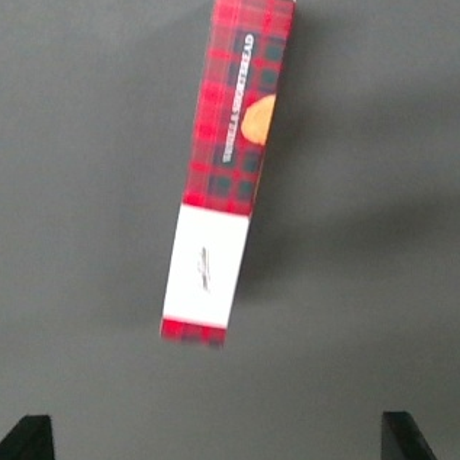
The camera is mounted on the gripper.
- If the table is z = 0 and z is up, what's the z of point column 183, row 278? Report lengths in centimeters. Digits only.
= 9.5
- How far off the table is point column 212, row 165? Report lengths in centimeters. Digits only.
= 9.5
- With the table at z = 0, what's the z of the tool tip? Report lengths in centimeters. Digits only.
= 27.4
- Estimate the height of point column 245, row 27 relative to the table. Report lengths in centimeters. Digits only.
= 9.6
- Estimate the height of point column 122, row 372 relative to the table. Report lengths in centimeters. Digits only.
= 0.0
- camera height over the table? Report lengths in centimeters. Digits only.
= 40.6
